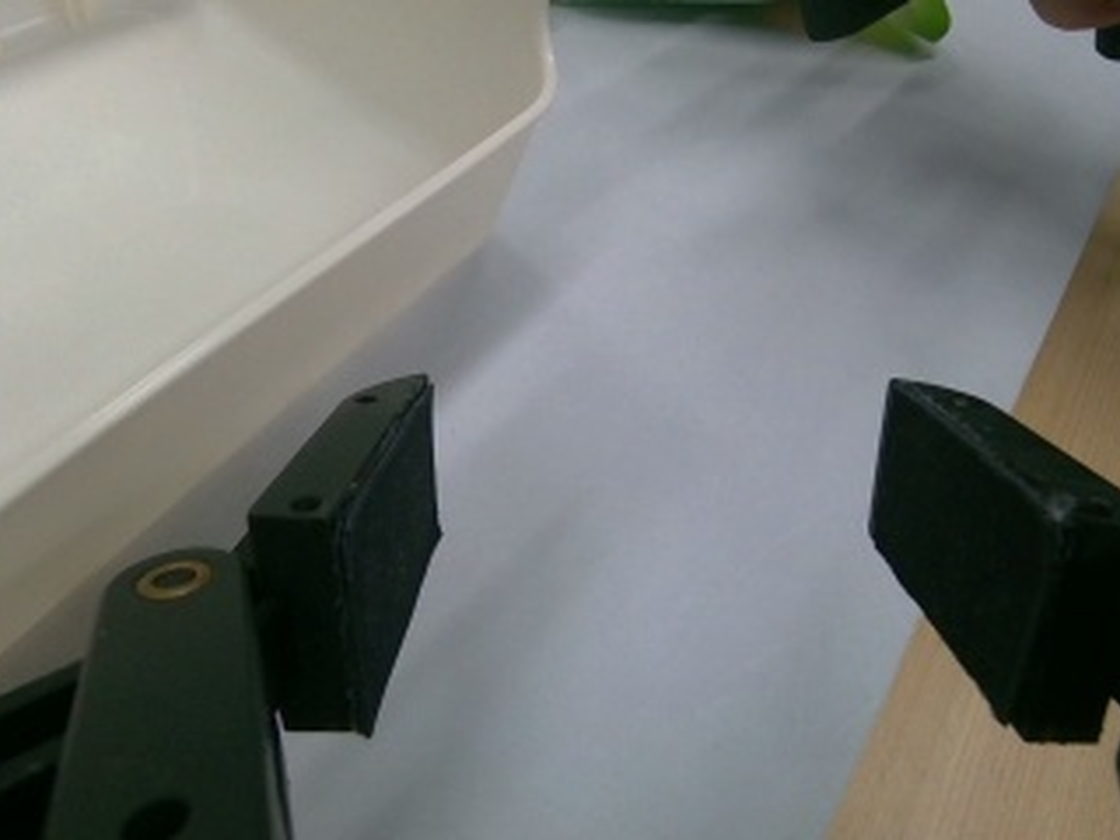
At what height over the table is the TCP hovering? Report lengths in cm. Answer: ~6.5cm.
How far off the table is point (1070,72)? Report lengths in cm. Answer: ~0.0cm.
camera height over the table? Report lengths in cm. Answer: ~15.6cm.
